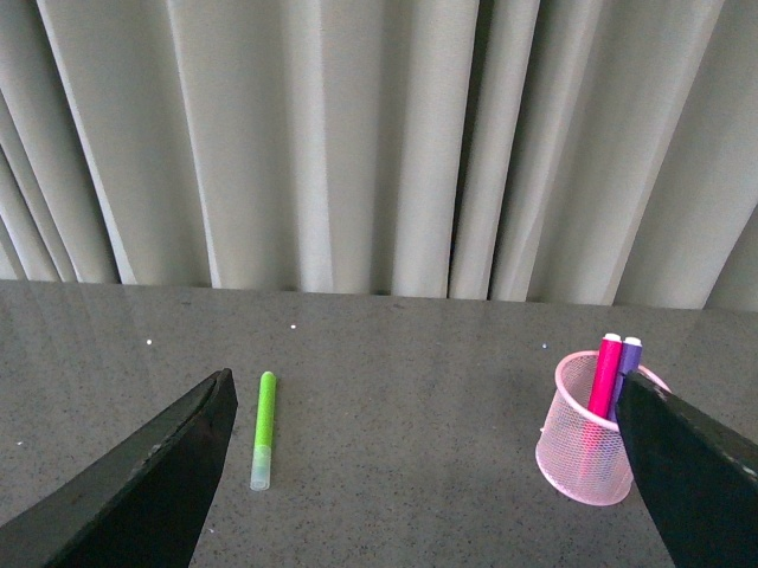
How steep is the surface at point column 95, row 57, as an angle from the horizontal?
approximately 86 deg
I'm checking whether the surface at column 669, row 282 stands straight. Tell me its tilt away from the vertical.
approximately 4 deg
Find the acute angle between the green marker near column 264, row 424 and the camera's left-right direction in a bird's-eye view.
approximately 82 deg
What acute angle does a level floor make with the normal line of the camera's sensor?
approximately 30 deg
